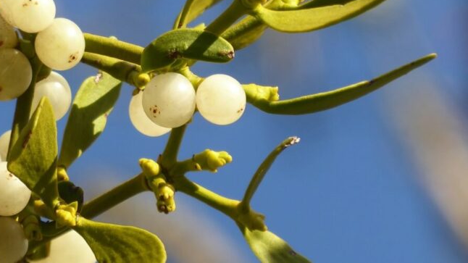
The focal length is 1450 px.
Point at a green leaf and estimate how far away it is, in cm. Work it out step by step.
Location: (334, 94)
Edge pixels: (257, 107), (435, 56)
Apparent size = √((435 − 257)² + (107 − 56)²) = 185 px
Actual size ≈ 2.9 cm
Depth = focal length × actual size ÷ apparent size = 1450 × 2.9 ÷ 185 = 22.7 cm
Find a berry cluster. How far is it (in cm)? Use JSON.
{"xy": [3, 41], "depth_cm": 24.3}
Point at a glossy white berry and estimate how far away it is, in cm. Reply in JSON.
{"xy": [169, 100], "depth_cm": 22.8}
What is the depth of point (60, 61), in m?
0.234
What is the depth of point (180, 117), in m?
0.235
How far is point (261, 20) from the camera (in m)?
0.231
